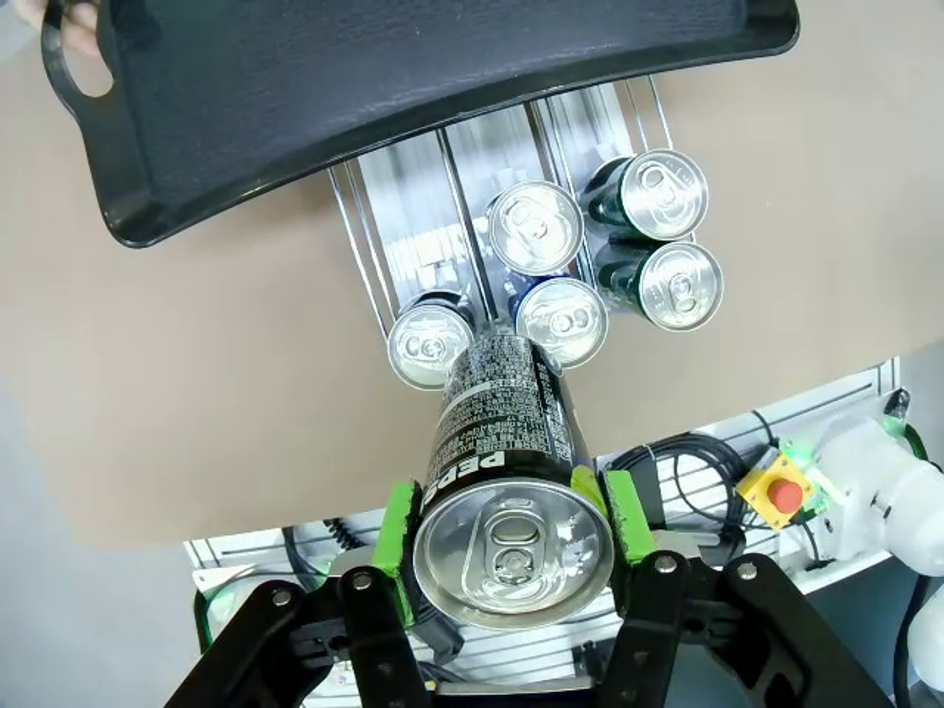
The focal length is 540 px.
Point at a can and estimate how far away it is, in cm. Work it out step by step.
Pixel: (536, 220)
Endpoints: (527, 181), (544, 274)
Size in the image = √((544 − 527)² + (274 − 181)²) = 95 px
Physical size ≈ 5.2 cm
Depth = focal length × physical size / size in the image = 540 × 5.2 / 95 = 29.6 cm
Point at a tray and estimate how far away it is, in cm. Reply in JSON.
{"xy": [233, 99], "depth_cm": 25.0}
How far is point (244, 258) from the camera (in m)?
0.43
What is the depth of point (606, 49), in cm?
24.3
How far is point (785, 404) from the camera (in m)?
0.61
